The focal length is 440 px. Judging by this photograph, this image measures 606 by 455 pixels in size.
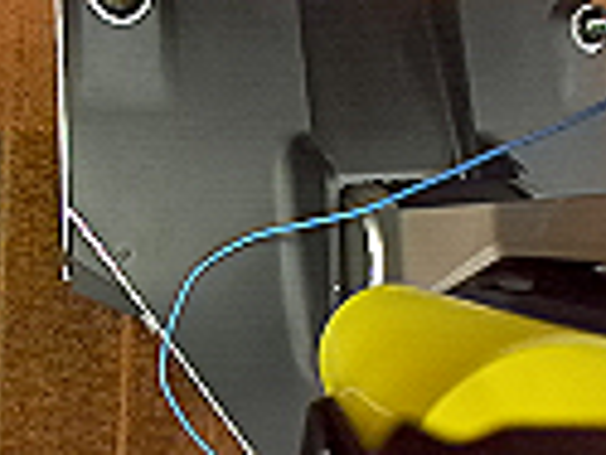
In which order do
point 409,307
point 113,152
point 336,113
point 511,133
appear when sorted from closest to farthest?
point 409,307
point 113,152
point 336,113
point 511,133

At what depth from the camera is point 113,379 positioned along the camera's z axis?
66.1cm

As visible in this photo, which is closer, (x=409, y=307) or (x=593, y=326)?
(x=409, y=307)

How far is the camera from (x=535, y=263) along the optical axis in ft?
0.948

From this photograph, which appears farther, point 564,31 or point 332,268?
point 564,31

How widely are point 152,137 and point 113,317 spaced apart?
1.195ft

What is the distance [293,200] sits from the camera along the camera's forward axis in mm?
431

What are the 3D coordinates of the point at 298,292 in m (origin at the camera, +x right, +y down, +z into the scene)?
(-0.005, 0.062, 0.419)

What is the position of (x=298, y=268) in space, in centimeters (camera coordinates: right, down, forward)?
(-0.5, 3.9, 42.1)

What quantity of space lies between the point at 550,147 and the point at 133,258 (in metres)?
0.490

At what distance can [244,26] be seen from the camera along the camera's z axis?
43.6 centimetres

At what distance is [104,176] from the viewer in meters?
0.396

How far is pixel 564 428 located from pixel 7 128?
0.721 meters

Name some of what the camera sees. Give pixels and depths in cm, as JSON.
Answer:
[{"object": "yellow bowl", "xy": [487, 370], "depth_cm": 11.7}]

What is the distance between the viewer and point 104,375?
2.150ft

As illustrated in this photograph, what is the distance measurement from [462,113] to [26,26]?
1.999 feet

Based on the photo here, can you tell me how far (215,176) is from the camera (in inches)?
16.42

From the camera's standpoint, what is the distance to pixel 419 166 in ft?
1.618
